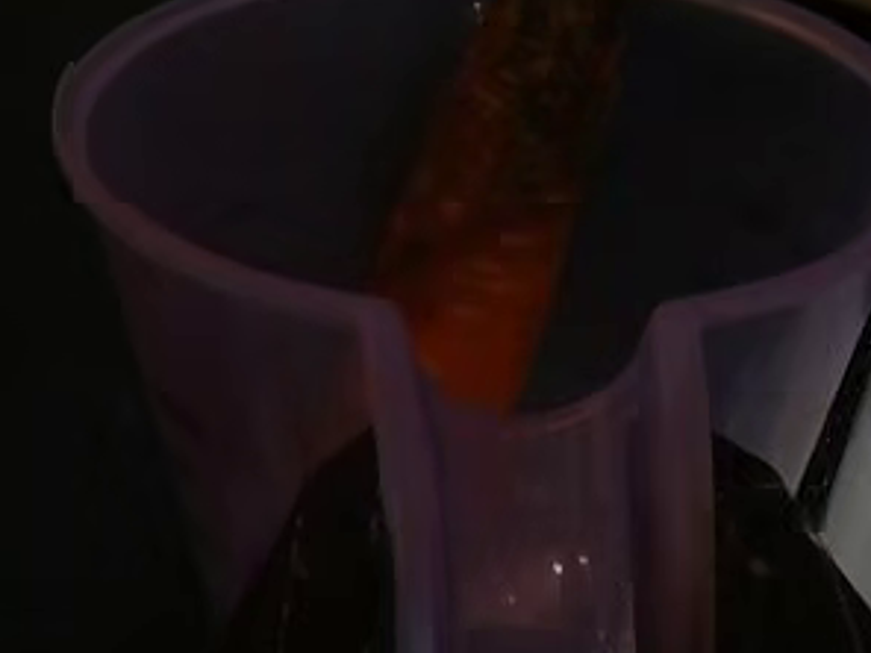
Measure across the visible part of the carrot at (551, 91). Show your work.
Actual span: about 2.2 cm
Endpoints: (460, 65), (607, 108)
Span in pixels = sqrt((607 - 460)^2 + (108 - 65)^2) = 153 px
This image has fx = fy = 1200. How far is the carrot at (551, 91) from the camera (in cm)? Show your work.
Distance from the camera = focal length * actual span / span in pixels = 1200 * 2.2 / 153 = 17.3 cm
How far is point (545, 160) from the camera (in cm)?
16.5
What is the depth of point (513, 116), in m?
0.164
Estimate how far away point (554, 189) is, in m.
0.166
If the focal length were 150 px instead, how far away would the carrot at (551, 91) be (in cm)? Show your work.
Distance from the camera = focal length * actual span / span in pixels = 150 * 2.2 / 153 = 2.2 cm
